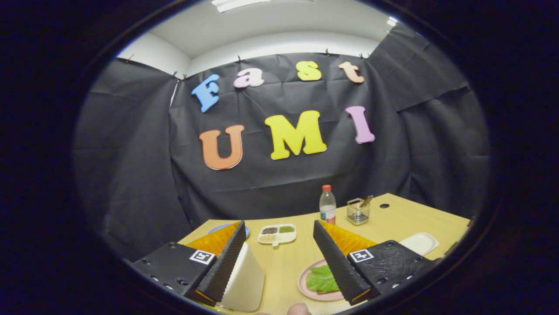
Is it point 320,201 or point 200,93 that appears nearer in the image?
point 320,201

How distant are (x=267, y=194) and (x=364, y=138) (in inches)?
31.00

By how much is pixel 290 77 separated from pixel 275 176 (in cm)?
82.9

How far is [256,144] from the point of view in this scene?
34.09 inches

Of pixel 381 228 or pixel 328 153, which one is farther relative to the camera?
pixel 328 153

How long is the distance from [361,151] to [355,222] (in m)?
0.585

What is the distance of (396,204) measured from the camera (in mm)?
488

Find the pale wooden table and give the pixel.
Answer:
(288, 267)

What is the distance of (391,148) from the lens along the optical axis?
82.6cm

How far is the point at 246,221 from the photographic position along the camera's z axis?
715mm

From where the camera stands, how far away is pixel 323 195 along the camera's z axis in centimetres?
48.4

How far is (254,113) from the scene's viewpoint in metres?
0.874

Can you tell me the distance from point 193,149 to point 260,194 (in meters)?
0.575

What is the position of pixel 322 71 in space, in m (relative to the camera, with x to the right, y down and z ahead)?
(0.309, -0.812, 0.882)

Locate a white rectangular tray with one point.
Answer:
(420, 243)

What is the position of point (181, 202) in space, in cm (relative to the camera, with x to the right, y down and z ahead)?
(-71.1, 34.1, 74.5)

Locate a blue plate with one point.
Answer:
(218,228)

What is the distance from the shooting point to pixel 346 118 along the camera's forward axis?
0.870 m

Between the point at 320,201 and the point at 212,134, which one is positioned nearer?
the point at 320,201

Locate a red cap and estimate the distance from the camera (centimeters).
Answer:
(326, 188), 48.2 centimeters

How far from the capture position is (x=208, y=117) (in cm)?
85.3

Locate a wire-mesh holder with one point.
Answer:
(358, 211)

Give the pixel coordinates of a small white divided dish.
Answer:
[277,234]
